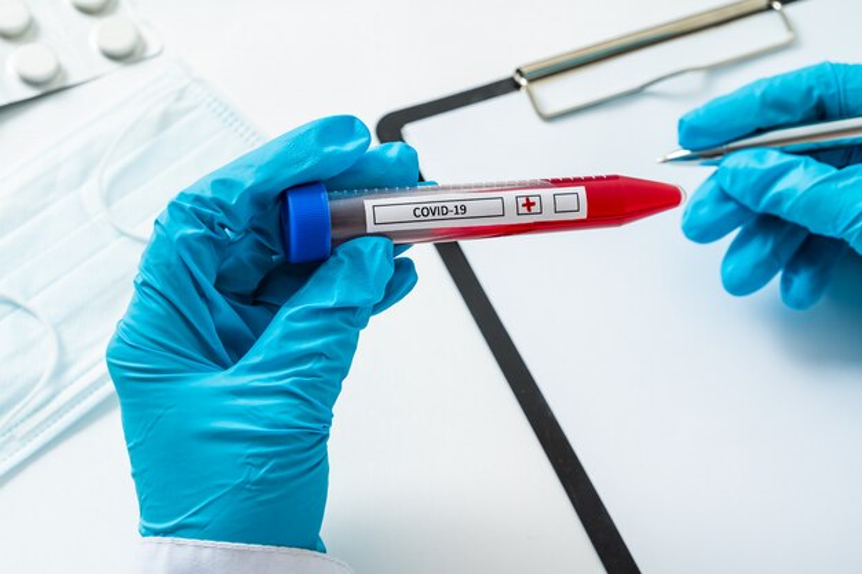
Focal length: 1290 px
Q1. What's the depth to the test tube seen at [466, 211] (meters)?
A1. The test tube seen at [466, 211] sits about 0.385 m away.

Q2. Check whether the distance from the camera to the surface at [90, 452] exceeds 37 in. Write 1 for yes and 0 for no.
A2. 0

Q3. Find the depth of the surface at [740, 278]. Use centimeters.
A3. Around 46.1 cm.

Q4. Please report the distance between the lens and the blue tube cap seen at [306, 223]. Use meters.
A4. Close to 0.374 m.

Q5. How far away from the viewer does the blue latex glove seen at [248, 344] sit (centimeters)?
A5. About 40.2 cm.

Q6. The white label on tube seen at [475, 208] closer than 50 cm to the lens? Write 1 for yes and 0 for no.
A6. 1

